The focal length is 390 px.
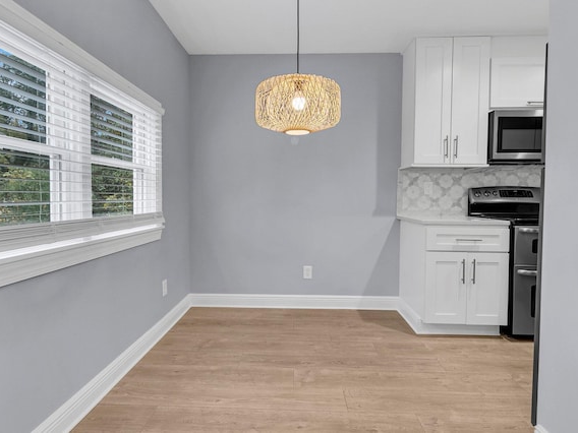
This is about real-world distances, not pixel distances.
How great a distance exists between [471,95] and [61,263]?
3.21 meters

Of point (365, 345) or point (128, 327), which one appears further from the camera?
point (365, 345)

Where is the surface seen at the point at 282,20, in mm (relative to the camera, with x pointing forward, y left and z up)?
(2994, 52, 1515)

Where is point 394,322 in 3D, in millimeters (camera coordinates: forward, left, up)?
(3400, -920, -930)

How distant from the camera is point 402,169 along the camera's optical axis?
3.65m

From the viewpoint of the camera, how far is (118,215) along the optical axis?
7.53 feet

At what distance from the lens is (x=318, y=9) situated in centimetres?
282

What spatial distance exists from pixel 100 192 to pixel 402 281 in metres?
2.72

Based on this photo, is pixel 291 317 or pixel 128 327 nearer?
pixel 128 327

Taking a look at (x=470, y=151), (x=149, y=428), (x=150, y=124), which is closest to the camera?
(x=149, y=428)

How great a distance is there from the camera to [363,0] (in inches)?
106

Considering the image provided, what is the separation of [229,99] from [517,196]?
9.24 feet

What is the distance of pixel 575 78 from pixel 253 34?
8.13 ft

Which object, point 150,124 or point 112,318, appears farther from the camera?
point 150,124

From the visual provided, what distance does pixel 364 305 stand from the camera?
3.77m

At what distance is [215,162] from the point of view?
376 cm

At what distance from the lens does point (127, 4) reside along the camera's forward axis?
2.32m

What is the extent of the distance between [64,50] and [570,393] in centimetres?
247

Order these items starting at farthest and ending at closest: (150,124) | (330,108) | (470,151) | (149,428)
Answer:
1. (470,151)
2. (150,124)
3. (330,108)
4. (149,428)

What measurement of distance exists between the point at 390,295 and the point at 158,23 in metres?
3.08

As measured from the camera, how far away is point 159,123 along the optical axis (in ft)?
9.48

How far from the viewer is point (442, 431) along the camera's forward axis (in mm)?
1835

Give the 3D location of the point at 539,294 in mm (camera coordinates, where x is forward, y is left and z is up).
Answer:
(1696, -1087, -338)
